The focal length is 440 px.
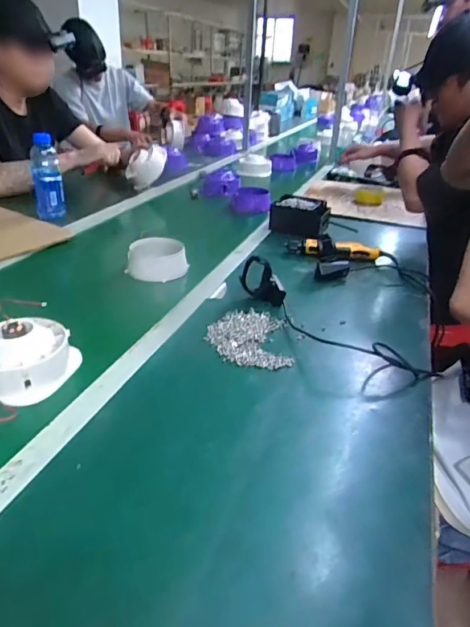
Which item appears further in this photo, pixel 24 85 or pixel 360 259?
pixel 24 85

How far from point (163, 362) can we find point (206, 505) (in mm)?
245

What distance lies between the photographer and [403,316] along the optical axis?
0.797m

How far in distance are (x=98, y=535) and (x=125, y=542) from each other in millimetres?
26

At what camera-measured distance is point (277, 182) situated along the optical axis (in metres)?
1.865

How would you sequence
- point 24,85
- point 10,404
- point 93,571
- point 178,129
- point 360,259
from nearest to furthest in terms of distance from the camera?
point 93,571 → point 10,404 → point 360,259 → point 24,85 → point 178,129

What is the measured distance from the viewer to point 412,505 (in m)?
0.435

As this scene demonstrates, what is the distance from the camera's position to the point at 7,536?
404mm

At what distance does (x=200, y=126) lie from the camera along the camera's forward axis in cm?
210.3

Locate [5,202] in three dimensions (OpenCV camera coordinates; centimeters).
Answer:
(-68.3, -33.2, 132.5)

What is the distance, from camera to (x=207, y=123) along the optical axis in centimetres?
209.1

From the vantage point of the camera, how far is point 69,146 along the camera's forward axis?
1623mm

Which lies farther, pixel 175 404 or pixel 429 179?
pixel 429 179

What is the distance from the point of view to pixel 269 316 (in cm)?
77.1

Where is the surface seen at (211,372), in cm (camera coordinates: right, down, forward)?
(-3.3, 8.5, 63.7)

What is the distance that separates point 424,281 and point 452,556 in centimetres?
50.3

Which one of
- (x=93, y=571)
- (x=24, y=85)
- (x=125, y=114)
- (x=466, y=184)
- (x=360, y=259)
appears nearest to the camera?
(x=93, y=571)

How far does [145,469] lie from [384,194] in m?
1.192

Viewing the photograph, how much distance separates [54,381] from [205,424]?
8.88 inches

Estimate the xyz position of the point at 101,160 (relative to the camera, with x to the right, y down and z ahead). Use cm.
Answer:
(-37.6, -43.0, 124.8)

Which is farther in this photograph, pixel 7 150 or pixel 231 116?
pixel 231 116

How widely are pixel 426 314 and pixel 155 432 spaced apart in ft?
1.761

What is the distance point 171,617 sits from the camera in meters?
0.383
